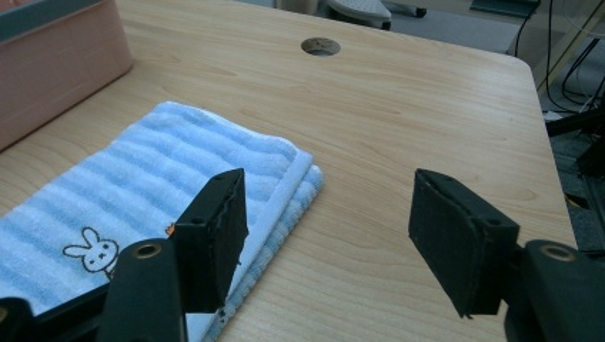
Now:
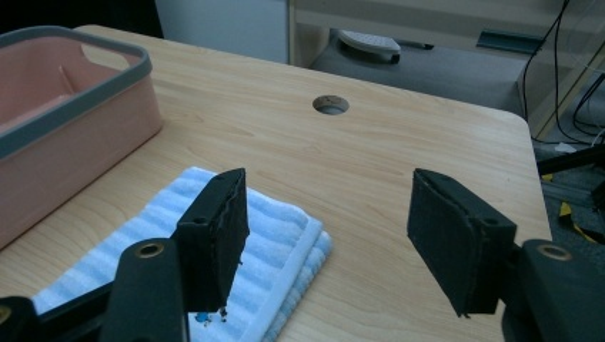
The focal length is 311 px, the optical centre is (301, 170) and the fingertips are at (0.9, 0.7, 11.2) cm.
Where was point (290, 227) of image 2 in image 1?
[276, 158]
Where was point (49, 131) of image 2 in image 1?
out of view
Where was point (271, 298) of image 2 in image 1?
[256, 230]
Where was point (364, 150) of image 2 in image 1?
[357, 90]
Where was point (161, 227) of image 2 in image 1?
[129, 161]
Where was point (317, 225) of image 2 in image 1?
[307, 158]
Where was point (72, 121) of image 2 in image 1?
[15, 39]
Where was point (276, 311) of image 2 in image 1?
[260, 245]
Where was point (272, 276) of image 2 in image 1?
[256, 210]
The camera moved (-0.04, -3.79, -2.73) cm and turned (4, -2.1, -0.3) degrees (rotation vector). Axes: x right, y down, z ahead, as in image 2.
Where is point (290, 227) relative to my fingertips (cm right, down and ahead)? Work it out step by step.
Same point in image 1: (276, 158)
Lens distortion: small
With the camera's turn undone = (276, 158) rotated by (-4, 2.1, 0.3) degrees = (287, 180)
Shift in y = 180 − 227 = -47 px
Pixels from centre = 180 − 170 = 10 px
Depth = (focal length × move down − pixels from centre × move ahead) / shift = (311 × (-3.79) − 10 × (-2.73)) / (-47) = (-1178.69 − (-27.3)) / (-47) = -1151.39 / (-47) = 24.5 cm
Right of the camera = (x − centre x) × depth / focal length = (290 − 301) × 24.5 / 311 = -0.9 cm
Down from the camera = (y − centre y) × depth / focal length = (227 − 170) × 24.5 / 311 = 4.5 cm
Offset = (right, down, depth) − fingertips = (-0.9, 4.5, 24.5) − (0.9, 0.7, 11.2) = (-1.8, 3.8, 13.3) cm
Between the fingers? no
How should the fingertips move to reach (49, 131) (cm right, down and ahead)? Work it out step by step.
Same point in image 1: out of view, so can't triangulate
Depth ≈ 24.8 cm
Right of the camera ≈ -20.4 cm
Down from the camera ≈ -3.1 cm
Offset = (right, down, depth) − fingertips = (-20.4, -3.1, 24.8) − (0.9, 0.7, 11.2) = (-21.3, -3.8, 13.6) cm
Between the fingers? no
